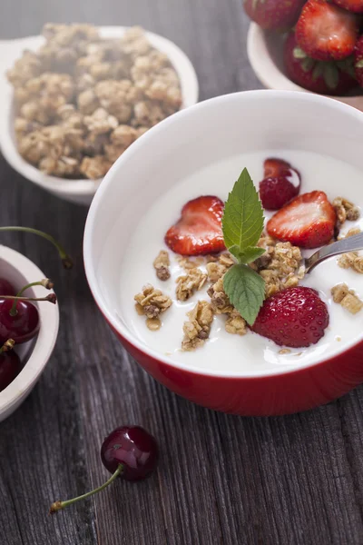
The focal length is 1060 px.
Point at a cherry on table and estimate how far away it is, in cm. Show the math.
Pixel: (122, 459)
Edges: (50, 512), (152, 436)
Apparent span = √((152 − 50)² + (512 − 436)²) = 127 px
True span ≈ 5.1 cm
Depth = focal length × true span ÷ apparent span = 1060 × 5.1 ÷ 127 = 42.6 cm
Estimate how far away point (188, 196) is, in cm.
44.5
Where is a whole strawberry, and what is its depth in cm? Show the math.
Pixel: (293, 318)
Edges: (253, 324), (327, 312)
Apparent span = √((327 − 253)² + (324 − 312)²) = 75 px
True span ≈ 2.7 cm
Depth = focal length × true span ÷ apparent span = 1060 × 2.7 ÷ 75 = 38.2 cm
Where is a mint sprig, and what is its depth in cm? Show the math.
Pixel: (244, 248)
Edges: (242, 172), (250, 324)
Apparent span = √((250 − 242)² + (324 − 172)²) = 152 px
True span ≈ 5.7 cm
Depth = focal length × true span ÷ apparent span = 1060 × 5.7 ÷ 152 = 39.8 cm
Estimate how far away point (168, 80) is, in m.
0.493
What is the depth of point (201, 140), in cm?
44.1
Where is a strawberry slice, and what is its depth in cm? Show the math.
Pixel: (304, 221)
Edges: (268, 232), (334, 212)
Apparent span = √((334 − 268)² + (232 − 212)²) = 69 px
True span ≈ 2.7 cm
Depth = focal length × true span ÷ apparent span = 1060 × 2.7 ÷ 69 = 41.5 cm
